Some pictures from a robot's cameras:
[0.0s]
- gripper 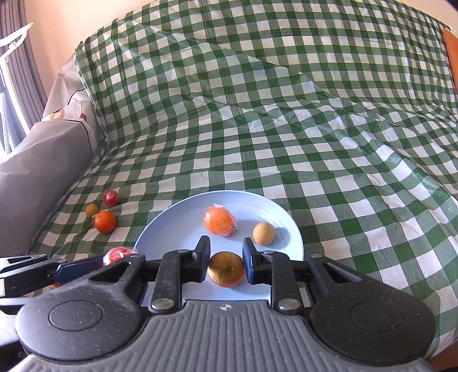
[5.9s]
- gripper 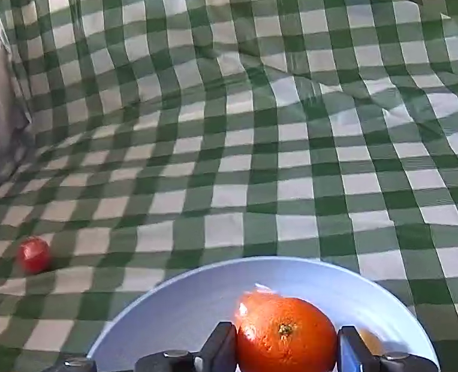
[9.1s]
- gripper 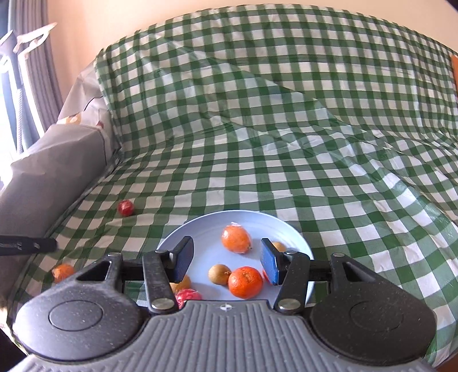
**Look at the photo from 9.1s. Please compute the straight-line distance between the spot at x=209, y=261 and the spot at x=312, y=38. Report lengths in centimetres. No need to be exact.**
About 67 centimeters.

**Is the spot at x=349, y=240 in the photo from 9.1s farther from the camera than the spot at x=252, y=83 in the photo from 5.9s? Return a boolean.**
False

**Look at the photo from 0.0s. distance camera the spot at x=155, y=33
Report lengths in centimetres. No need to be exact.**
About 49 centimeters.

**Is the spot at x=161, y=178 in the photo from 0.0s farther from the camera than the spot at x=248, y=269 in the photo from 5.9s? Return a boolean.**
True

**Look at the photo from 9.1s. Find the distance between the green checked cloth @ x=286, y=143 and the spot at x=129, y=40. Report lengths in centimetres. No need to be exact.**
About 62 centimeters.

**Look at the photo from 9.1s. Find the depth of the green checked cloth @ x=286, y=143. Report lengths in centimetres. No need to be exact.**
About 50 centimeters.

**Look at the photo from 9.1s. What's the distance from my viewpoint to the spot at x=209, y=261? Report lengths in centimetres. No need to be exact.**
About 28 centimeters.

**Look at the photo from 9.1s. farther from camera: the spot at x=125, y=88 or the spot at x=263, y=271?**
The spot at x=125, y=88.

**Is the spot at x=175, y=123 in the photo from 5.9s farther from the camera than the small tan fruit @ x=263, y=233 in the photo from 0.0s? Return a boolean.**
True

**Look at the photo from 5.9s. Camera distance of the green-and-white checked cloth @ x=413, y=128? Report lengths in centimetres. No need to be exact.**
About 46 centimeters.

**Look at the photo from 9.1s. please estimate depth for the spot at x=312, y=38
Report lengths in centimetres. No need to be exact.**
About 49 centimeters.

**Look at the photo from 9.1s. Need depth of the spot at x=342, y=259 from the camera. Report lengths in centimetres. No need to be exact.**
About 8 centimeters.

